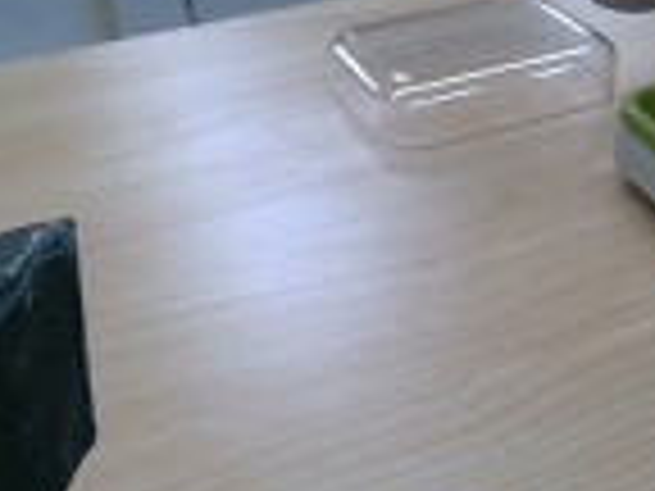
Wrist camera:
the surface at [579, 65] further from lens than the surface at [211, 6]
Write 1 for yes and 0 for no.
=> 0
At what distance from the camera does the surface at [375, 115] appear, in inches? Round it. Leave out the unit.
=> 19
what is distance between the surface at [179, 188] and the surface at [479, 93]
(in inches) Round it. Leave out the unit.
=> 6
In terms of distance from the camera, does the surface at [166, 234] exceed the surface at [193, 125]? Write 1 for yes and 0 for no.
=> 0
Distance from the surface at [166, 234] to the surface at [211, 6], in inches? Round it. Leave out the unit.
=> 42
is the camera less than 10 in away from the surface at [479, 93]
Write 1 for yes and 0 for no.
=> 0
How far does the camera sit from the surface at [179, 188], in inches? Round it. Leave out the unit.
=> 18
